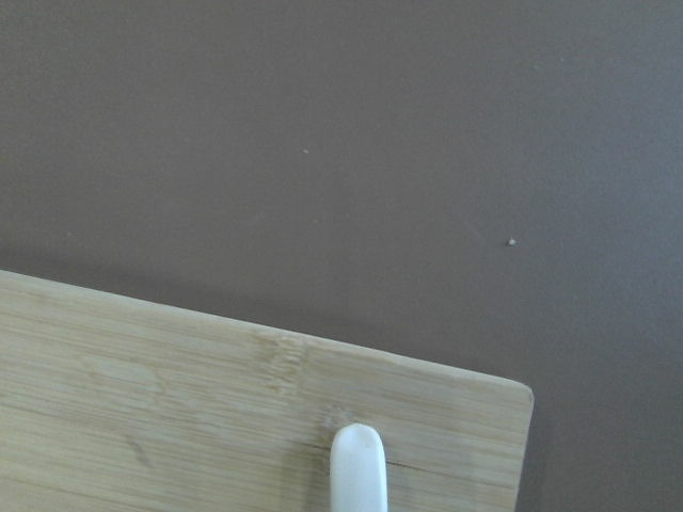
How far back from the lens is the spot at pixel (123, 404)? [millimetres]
about 166 millimetres
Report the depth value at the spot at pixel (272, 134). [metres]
about 0.191 metres
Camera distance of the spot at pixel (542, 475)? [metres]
about 0.182 metres
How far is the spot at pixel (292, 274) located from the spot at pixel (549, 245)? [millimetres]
about 98 millimetres
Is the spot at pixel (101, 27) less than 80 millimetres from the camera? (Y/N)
N
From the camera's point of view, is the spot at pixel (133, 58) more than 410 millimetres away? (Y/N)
N
